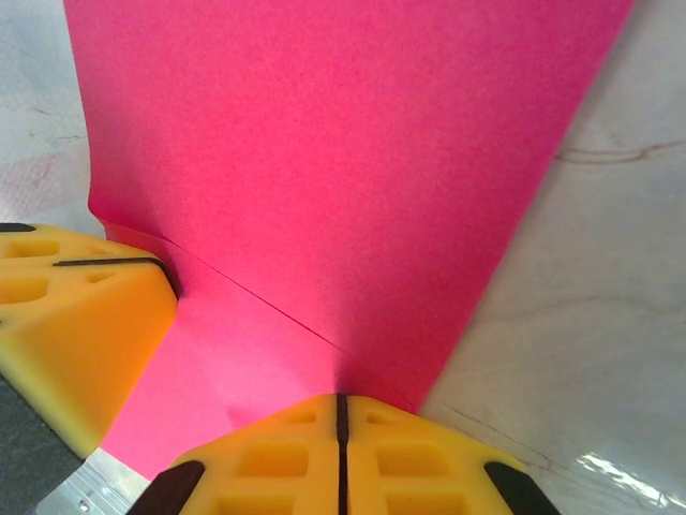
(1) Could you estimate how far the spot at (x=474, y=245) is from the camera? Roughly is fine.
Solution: 6 cm
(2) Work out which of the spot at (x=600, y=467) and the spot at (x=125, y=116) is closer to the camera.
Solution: The spot at (x=600, y=467)
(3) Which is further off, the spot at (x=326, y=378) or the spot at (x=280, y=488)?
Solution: The spot at (x=326, y=378)
